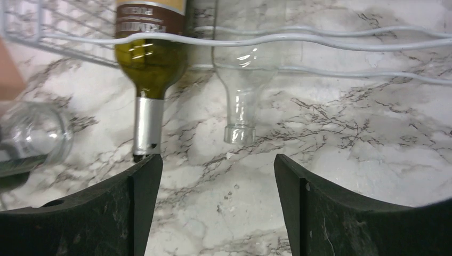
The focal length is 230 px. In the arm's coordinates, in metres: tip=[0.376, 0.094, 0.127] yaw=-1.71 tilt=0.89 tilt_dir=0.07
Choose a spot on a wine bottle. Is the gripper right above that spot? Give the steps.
Wine bottle: at (153, 58)
Going straight down, the gripper lands at: (249, 145)
Offset right in the image ≈ -0.076 m
Offset up in the image ≈ 0.084 m
Image right, in the arm's axes = (cos(yaw), sin(yaw)) = (cos(-1.71), sin(-1.71)) = (-0.139, -0.990)
Image up, in the arm's axes = (-sin(yaw), cos(yaw)) = (0.990, -0.139)
Move = offset right × image right + offset up × image up = -0.076 × (-0.139, -0.990) + 0.084 × (0.990, -0.139) = (0.094, 0.064) m
Target = tip + move = (0.376, 0.094) + (0.094, 0.064) = (0.470, 0.158) m
Distance to move = √(0.094² + 0.064²) = 0.114 m
Lined up (within 0.02 m)? 0.114 ≥ 0.02, so no
